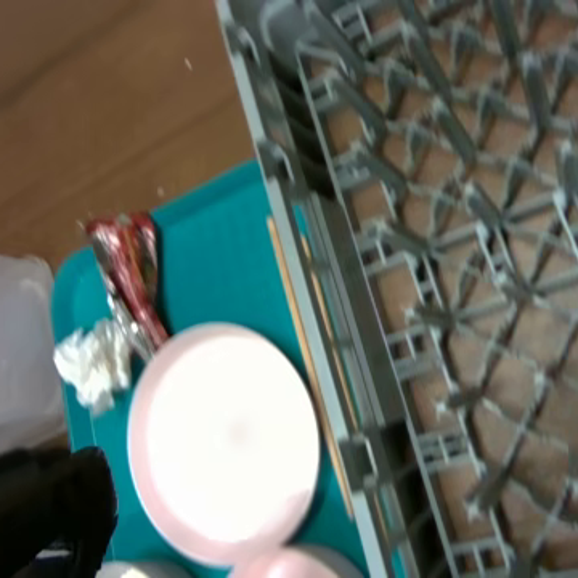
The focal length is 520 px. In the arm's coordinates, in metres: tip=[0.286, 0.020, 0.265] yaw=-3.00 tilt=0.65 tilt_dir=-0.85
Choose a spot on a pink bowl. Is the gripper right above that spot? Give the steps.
Pink bowl: at (222, 423)
Going straight down, the gripper lands at: (517, 382)
Gap right in the image ≈ -0.237 m
Gap up in the image ≈ -0.042 m
Image right, in the arm's axes = (cos(yaw), sin(yaw)) = (cos(-3.00), sin(-3.00)) = (-0.990, -0.141)
Image up, in the arm's axes = (-sin(yaw), cos(yaw)) = (0.141, -0.990)
Move = gap right · image right + gap up · image up = -0.237 · (-0.990, -0.141) + (-0.042) · (0.141, -0.990) = (0.229, 0.075) m
New position = tip + move = (0.286, 0.020) + (0.229, 0.075) = (0.515, 0.095) m
Distance to move = √(0.229² + 0.075²) = 0.241 m
Lined up (within 0.02 m)? 0.241 ≥ 0.02, so no
